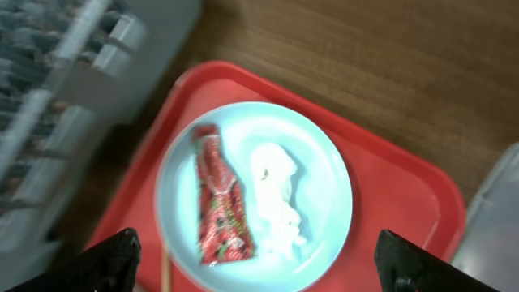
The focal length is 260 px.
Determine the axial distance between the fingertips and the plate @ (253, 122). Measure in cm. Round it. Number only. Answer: 17
